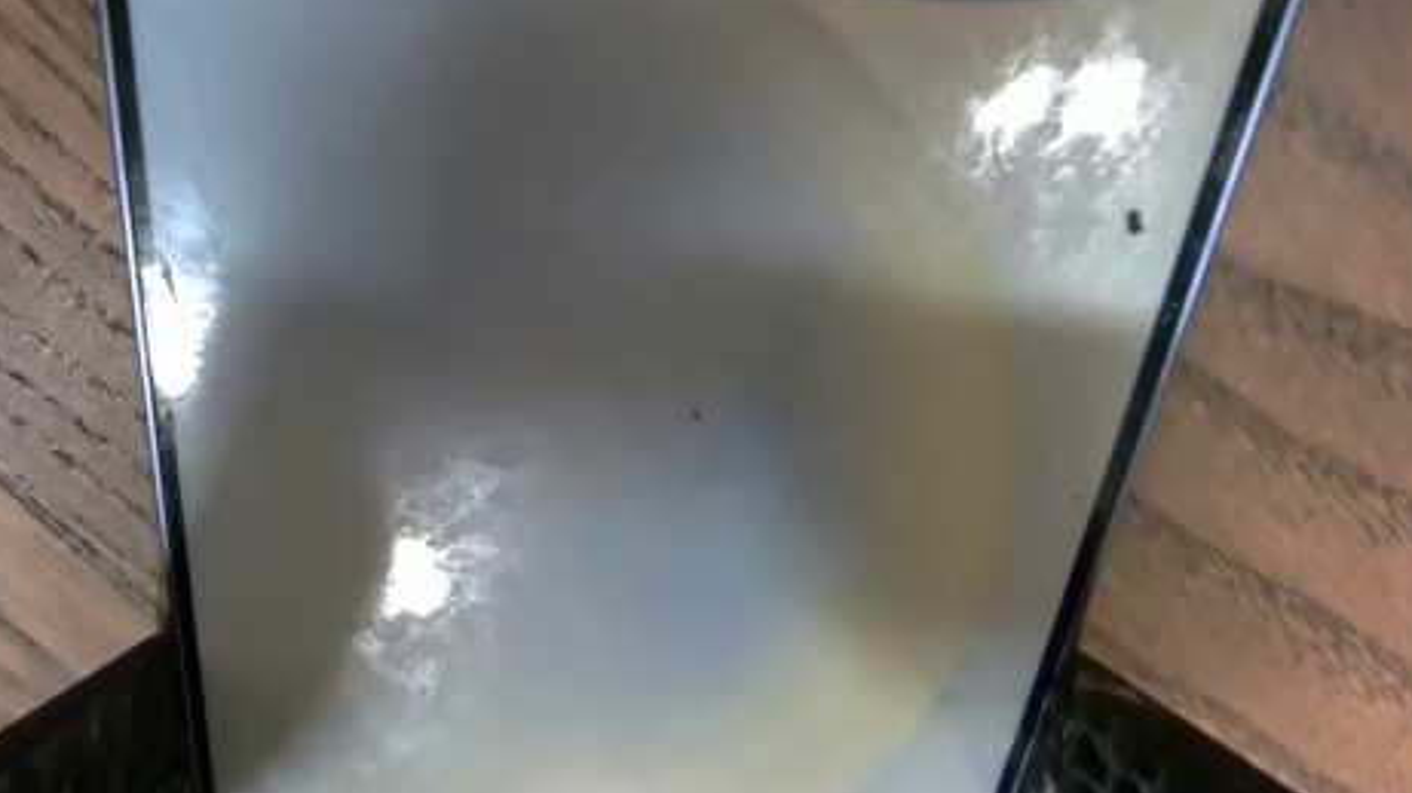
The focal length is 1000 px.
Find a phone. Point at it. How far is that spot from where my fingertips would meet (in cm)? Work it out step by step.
Where the fingertips would meet: at (615, 693), depth ≈ 9.5 cm
Phone: at (687, 111), depth ≈ 7.0 cm
Ahead = object depth − fingertip depth = 7.0 − 9.5 = -2.5 cm
Right of the fingertips ≈ 0.5 cm
Down from the fingertips ≈ -5.0 cm
Straight-line distance = √(ahead² + right² + down²) = √((-2.5)² + 0.5² + (-5.0)²) = 5.6 cm
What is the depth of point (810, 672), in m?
0.087
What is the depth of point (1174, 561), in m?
0.092
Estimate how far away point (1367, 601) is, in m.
0.093
